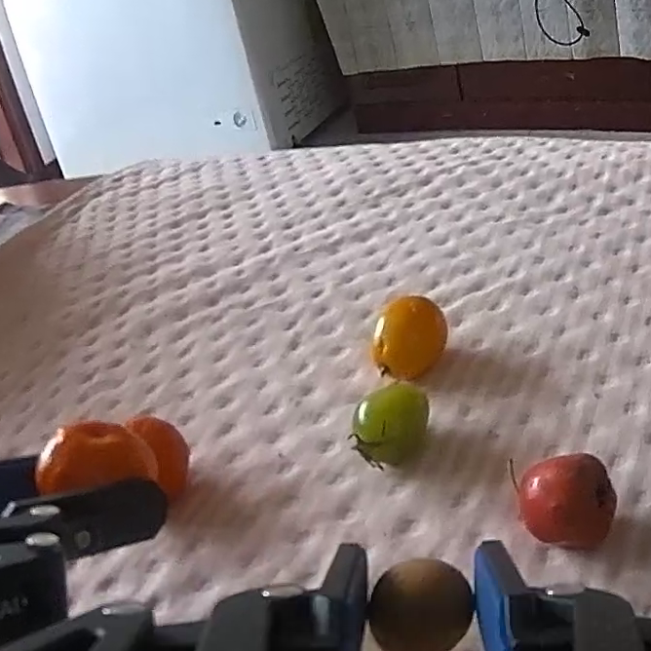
[request] If the hand sits mid-frame, which side of it, right or left, has more room to spare because of the red fruit near 563,493?
a. right
b. left
[reply] b
[request] If someone wrongly assumed the small brown round fruit near 423,603 and the red fruit near 563,493 were equally far from the camera, would they underestimate or overestimate how big the small brown round fruit near 423,603 is compared with the red fruit near 563,493?
a. underestimate
b. overestimate
[reply] b
[request] To correct an aim that landed on the red fruit near 563,493 when the small brown round fruit near 423,603 was the target, which way in the image should it move, left or right?
a. left
b. right
[reply] a
[request] If someone denied that the red fruit near 563,493 is farther from the camera than the small brown round fruit near 423,603, would they be wrong or right?
a. wrong
b. right
[reply] a
